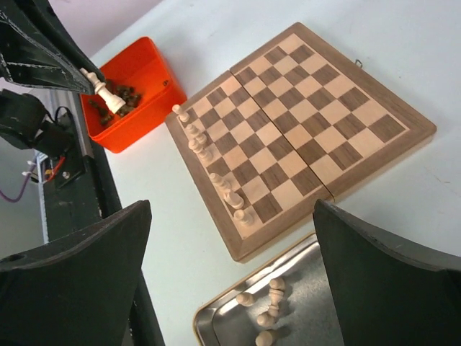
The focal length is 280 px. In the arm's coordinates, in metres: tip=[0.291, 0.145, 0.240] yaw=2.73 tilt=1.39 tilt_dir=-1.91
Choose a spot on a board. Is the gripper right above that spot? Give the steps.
Board: at (300, 125)
Spot straight below the gripper: (294, 270)
Gap right in the picture ≈ 0.029 m
Gap up in the picture ≈ 0.185 m
Picture right, in the arm's axes = (cos(yaw), sin(yaw)) = (cos(2.73), sin(2.73)) = (-0.916, 0.400)
Picture up, in the arm's axes = (-sin(yaw), cos(yaw)) = (-0.400, -0.916)
Move = gap right × picture right + gap up × picture up = 0.029 × (-0.916, 0.400) + 0.185 × (-0.400, -0.916) = (-0.101, -0.158) m
Target = tip + move = (0.291, 0.145) + (-0.101, -0.158) = (0.190, -0.013) m
Length of the move = √((-0.101)² + (-0.158)²) = 0.188 m
Lined up (within 0.02 m)? 0.188 ≥ 0.02, so no
